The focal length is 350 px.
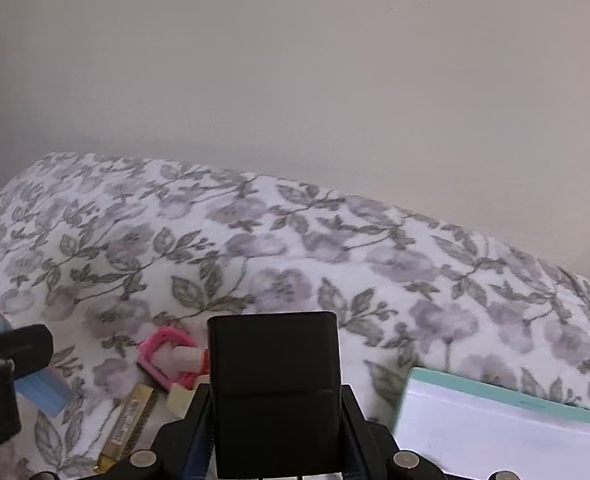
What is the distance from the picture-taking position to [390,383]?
0.842 ft

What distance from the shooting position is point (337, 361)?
0.334 ft

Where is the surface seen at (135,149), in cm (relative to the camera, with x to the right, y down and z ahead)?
(-30.3, -18.7, 61.9)

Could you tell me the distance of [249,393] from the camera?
9.2 cm

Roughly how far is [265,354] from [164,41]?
1.857 ft

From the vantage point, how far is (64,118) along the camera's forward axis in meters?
0.67

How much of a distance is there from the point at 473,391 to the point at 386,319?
10.6 cm

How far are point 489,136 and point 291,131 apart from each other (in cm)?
26.1

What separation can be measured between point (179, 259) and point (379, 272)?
0.702 feet

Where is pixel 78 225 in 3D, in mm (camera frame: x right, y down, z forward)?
(-309, -33, 436)

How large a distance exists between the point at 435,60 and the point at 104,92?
0.59 m

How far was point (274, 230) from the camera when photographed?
40.7 centimetres

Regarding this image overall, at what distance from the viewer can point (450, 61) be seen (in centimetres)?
34.4

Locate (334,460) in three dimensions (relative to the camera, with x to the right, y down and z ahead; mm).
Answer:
(12, 62, 85)

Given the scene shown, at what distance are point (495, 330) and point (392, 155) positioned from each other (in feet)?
0.81

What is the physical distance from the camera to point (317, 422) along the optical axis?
8.9 cm

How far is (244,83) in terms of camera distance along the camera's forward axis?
46.9 centimetres

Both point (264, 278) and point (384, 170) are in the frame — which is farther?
point (384, 170)

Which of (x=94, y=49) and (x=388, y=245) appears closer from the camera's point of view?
(x=388, y=245)

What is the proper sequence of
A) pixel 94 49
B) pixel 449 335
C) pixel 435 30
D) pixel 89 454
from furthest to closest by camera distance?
pixel 94 49, pixel 435 30, pixel 449 335, pixel 89 454

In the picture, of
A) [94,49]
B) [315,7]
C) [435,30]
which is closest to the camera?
[435,30]

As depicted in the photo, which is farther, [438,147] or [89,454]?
[438,147]

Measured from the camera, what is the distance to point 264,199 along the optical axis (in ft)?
1.50
